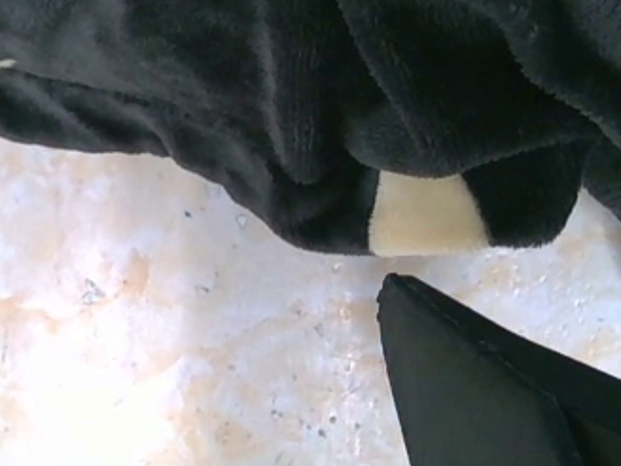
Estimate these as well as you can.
How much further from the lens than the spot at 502,31 is the spot at 97,279? Round it.
roughly 18 centimeters
Tell me how far it is between the spot at 167,197 and the spot at 425,292. Round it.
roughly 21 centimeters
From this vantage point, how far off is the spot at 167,197? Round it.
roughly 33 centimeters
Checking: how far is the spot at 425,292 from my camera right now? Round it.
roughly 14 centimeters
The spot at 264,311 vs the spot at 408,250: is the first one nearer the camera? (yes/no)
no
distance camera the spot at 330,406
Round it.
roughly 32 centimeters
